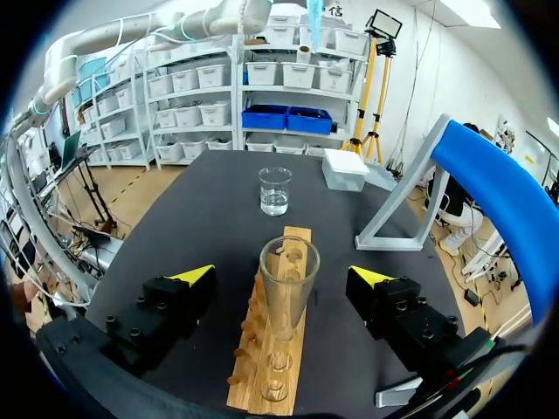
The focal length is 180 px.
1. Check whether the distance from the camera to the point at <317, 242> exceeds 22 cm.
yes
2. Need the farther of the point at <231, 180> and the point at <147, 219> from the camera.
the point at <231, 180>
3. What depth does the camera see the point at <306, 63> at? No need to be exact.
120 cm
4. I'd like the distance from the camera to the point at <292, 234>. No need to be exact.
23 cm
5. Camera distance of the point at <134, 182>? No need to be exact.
180 cm
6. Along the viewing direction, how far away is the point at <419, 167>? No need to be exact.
21 cm
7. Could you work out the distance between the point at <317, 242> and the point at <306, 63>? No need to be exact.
152 cm
